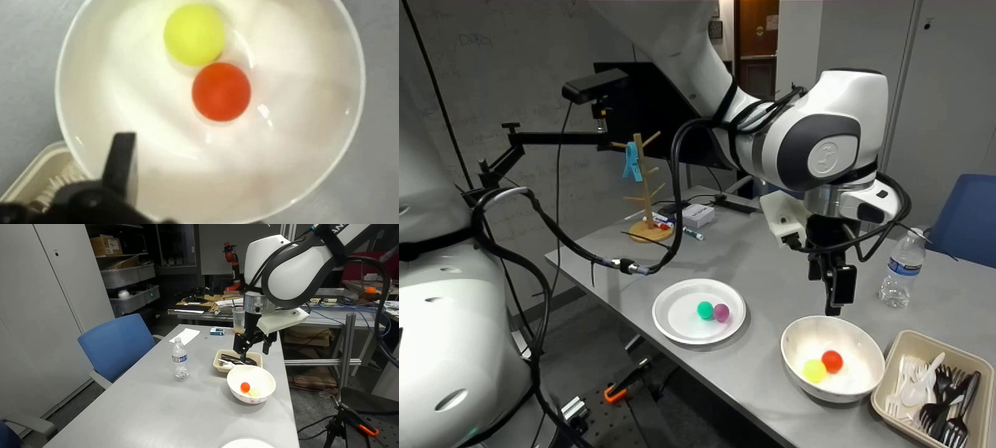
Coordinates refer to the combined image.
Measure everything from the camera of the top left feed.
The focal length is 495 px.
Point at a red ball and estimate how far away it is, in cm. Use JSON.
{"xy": [221, 92], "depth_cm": 31.7}
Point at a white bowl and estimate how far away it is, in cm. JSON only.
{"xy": [299, 64], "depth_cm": 32.2}
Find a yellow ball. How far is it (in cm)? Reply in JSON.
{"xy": [194, 34], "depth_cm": 30.5}
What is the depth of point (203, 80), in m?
0.322
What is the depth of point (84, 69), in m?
0.305
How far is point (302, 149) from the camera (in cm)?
31.7
